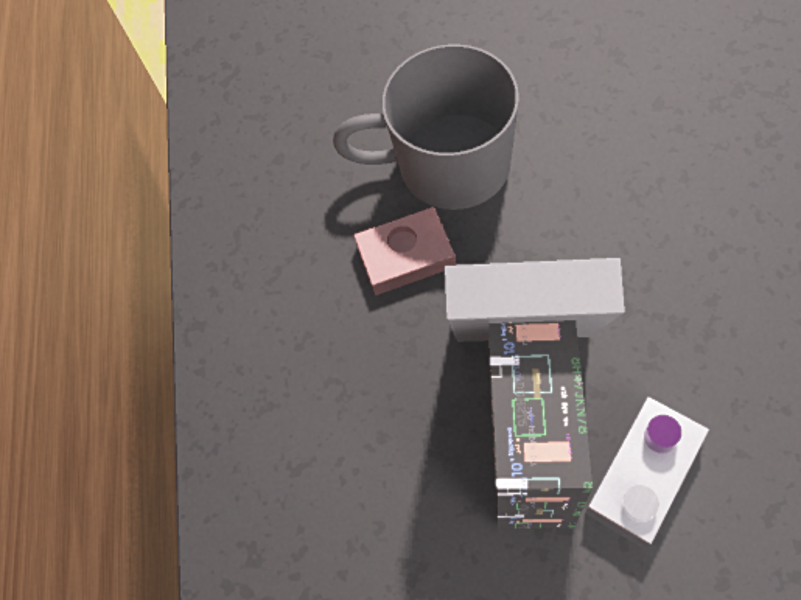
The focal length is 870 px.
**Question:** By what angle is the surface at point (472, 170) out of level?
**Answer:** 87 deg

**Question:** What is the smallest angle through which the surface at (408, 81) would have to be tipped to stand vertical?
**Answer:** 3 deg

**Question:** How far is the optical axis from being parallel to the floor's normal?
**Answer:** 24 deg

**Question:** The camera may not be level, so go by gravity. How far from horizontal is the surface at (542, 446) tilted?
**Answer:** 0 deg

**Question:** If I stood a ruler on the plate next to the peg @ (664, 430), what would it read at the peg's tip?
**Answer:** 1.4 centimetres

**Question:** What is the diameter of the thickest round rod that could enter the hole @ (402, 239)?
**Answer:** 2.1 centimetres

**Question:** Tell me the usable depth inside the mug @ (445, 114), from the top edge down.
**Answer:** 7.5 centimetres

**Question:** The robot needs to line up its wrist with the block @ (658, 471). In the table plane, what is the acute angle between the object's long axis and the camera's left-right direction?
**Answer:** 57 deg

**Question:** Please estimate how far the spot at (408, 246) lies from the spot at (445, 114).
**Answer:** 11.7 centimetres

